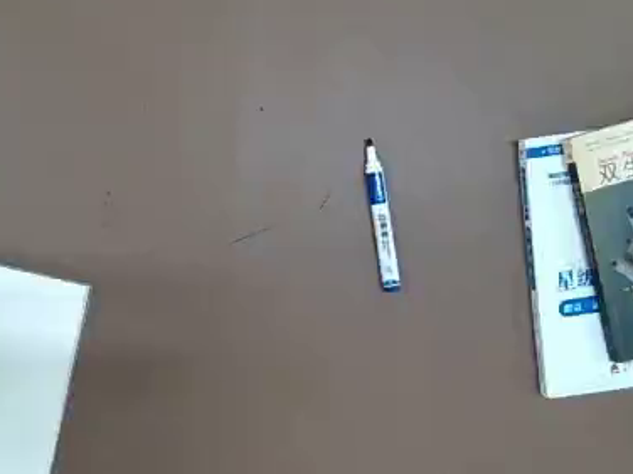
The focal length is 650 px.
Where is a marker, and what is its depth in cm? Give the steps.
Position in the image: (372, 170)
Edge pixels: (369, 138), (392, 291)
Span in the image = √((392 - 369)² + (291 - 138)²) = 155 px
True span ≈ 13.8 cm
Depth = focal length × true span / span in the image = 650 × 13.8 / 155 = 57.9 cm
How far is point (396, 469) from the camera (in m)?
0.61
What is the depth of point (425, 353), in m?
0.60
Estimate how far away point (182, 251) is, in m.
0.59
